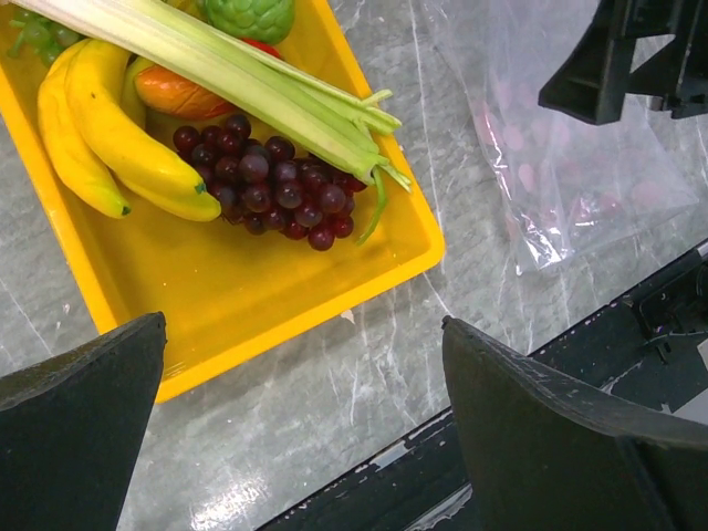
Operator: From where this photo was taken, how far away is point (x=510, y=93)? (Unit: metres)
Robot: Approximately 0.495 m.
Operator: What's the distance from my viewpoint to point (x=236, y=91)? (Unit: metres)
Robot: Approximately 0.311 m.
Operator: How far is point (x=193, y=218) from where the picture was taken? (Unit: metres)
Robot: Approximately 0.296 m.
